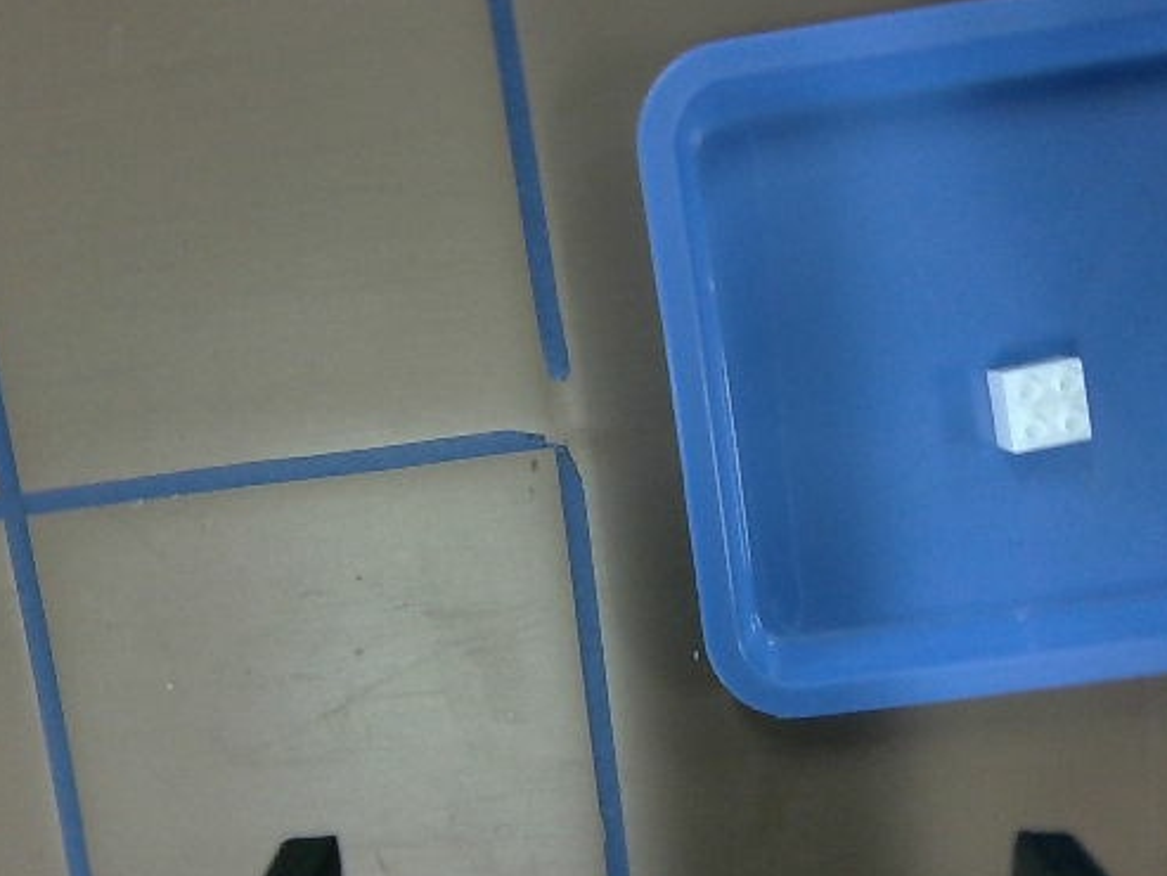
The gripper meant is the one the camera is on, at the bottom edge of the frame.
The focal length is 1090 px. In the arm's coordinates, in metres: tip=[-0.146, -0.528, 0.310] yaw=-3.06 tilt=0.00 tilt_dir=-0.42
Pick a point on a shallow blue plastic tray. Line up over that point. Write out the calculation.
Shallow blue plastic tray: pixel (905, 204)
Spot straight below the gripper: (630, 508)
Error right in the image ≈ 0.116 m
Error up in the image ≈ 0.129 m
Image right, in the arm's axes = (cos(yaw), sin(yaw)) = (cos(-3.06), sin(-3.06)) = (-0.997, -0.082)
Image up, in the arm's axes = (-sin(yaw), cos(yaw)) = (0.082, -0.997)
Move = error right × image right + error up × image up = 0.116 × (-0.997, -0.082) + 0.129 × (0.082, -0.997) = (-0.105, -0.138) m
Target = tip + move = (-0.146, -0.528) + (-0.105, -0.138) = (-0.251, -0.666) m
Distance to move = √((-0.105)² + (-0.138)²) = 0.173 m
Lined up already (within 0.02 m)? 0.173 ≥ 0.02, so no
